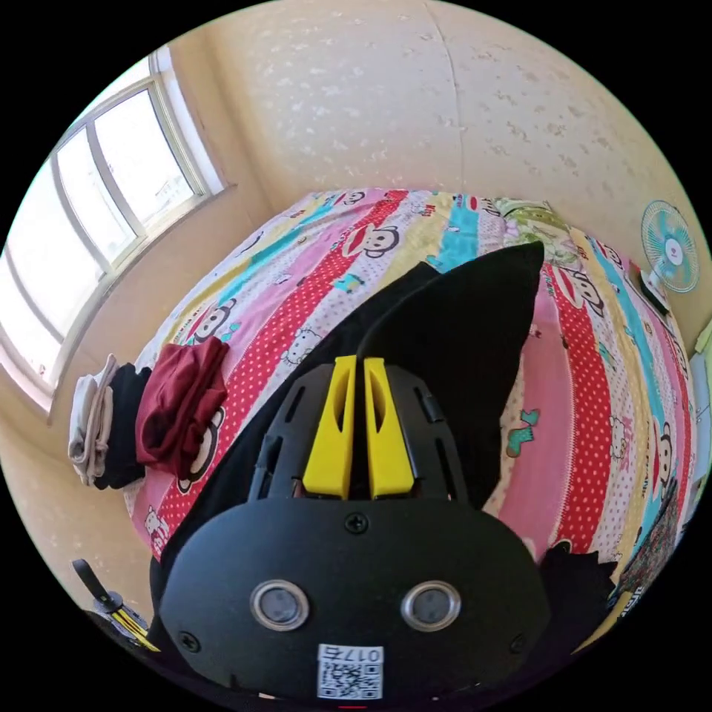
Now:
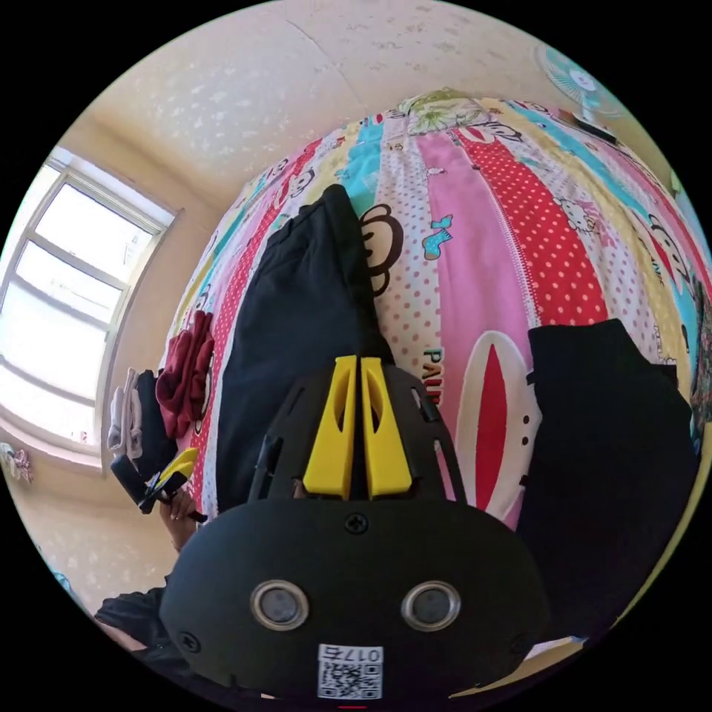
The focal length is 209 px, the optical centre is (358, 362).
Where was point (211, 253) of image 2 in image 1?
[248, 257]
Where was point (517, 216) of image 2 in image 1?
[582, 433]
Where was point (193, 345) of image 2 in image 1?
[198, 384]
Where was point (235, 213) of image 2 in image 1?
[289, 223]
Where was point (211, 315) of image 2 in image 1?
[227, 348]
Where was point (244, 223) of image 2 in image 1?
[297, 246]
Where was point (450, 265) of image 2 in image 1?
[521, 471]
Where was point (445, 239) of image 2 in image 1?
[527, 438]
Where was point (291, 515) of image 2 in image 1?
on the gripper
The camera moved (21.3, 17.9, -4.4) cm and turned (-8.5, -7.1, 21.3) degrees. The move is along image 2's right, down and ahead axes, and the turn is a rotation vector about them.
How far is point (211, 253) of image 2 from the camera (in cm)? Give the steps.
In image 1: (248, 257)
Lens distortion: too large to triangulate
Depth ≈ 89.3 cm
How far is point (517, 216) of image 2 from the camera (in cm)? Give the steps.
In image 1: (582, 433)
Lens distortion: too large to triangulate
Depth ≈ 24.7 cm
